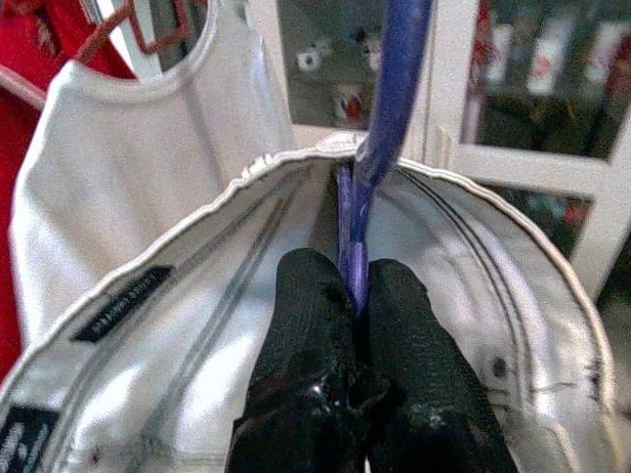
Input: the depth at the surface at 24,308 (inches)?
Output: Relative to the camera, the surface at 24,308 sits at a depth of 10.5 in.
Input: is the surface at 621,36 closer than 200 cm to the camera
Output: yes
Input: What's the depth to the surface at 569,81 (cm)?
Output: Measured from the camera, the surface at 569,81 is 72.1 cm away.
